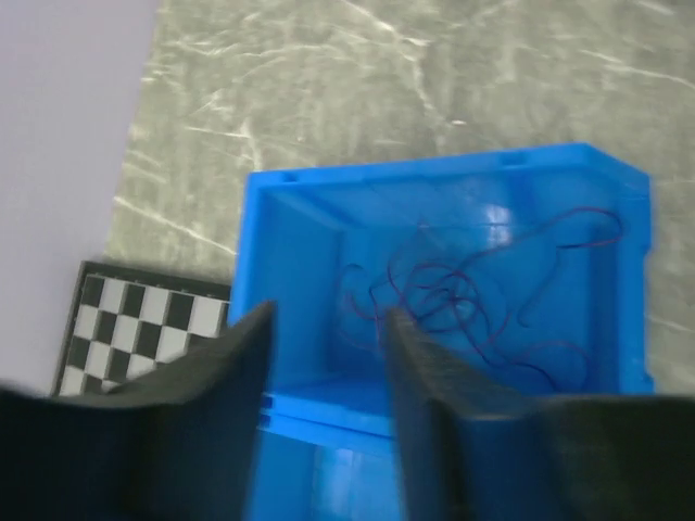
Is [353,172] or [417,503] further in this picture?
[353,172]

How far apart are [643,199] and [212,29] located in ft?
1.611

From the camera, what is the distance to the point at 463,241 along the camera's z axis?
0.323 m

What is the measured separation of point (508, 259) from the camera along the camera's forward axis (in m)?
0.308

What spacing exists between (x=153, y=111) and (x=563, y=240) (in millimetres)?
489

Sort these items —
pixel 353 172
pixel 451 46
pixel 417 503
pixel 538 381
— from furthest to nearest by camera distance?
pixel 451 46 > pixel 538 381 > pixel 353 172 > pixel 417 503

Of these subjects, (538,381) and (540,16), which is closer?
(538,381)

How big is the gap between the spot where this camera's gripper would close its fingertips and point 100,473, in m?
0.101

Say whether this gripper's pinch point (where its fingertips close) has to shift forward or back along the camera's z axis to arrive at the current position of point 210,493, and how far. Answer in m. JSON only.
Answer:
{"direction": "back", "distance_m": 0.067}

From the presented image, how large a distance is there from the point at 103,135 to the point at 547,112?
49.5 cm

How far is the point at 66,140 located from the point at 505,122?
1.544ft

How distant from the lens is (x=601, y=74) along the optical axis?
305 millimetres

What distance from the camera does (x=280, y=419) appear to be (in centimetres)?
24.7

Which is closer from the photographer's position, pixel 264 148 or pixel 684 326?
pixel 684 326

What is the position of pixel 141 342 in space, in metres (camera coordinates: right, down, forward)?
(-0.212, 0.082, 0.438)

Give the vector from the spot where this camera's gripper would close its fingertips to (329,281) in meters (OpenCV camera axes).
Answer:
(-0.008, -0.002, 0.208)

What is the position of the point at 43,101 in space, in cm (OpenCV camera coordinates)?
(-33.0, -17.7, 45.9)

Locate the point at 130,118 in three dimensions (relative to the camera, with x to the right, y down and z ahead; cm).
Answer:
(-27.8, -18.7, 54.5)

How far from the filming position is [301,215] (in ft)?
1.054

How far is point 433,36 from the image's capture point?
371 mm

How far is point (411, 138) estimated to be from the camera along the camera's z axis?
364mm

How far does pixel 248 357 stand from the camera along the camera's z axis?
110mm

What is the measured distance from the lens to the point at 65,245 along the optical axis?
492 millimetres

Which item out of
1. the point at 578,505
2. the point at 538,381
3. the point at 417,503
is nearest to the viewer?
the point at 578,505

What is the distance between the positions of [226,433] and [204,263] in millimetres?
377

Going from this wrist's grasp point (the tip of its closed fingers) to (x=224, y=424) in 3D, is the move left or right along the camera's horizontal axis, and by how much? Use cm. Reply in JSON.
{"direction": "left", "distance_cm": 2.0}

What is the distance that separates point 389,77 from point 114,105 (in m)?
0.360
